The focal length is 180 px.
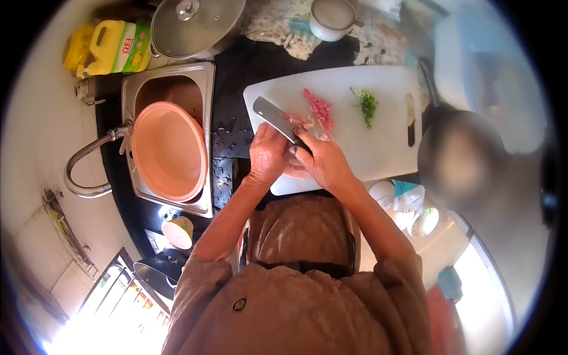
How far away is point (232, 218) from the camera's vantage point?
0.345 m

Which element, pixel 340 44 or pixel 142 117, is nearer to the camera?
pixel 340 44

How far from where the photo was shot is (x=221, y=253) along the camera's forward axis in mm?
332

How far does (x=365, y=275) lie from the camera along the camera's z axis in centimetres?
27.5

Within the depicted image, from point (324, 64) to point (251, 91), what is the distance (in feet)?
0.597

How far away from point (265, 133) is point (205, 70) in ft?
0.784

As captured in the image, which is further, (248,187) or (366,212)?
(248,187)

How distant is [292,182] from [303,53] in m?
0.326

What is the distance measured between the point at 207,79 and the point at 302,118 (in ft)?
0.847

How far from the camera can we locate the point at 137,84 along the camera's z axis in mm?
381

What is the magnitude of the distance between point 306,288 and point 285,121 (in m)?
0.318

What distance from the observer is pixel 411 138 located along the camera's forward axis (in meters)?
0.375

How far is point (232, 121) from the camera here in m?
0.428

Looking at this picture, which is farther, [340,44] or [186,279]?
[340,44]

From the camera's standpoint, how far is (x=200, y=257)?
307 mm

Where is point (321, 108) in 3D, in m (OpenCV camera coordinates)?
(0.099, -0.166, 0.370)

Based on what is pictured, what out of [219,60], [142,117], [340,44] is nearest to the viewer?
[340,44]

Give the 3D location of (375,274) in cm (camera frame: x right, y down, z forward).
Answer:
(17.8, 16.5, 26.3)

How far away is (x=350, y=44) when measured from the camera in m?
0.301

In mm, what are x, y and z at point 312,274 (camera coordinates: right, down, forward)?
(61, 157, 282)

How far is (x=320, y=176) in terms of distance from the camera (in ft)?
1.025

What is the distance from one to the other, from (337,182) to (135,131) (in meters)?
0.627

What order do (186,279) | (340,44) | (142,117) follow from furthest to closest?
(142,117)
(340,44)
(186,279)
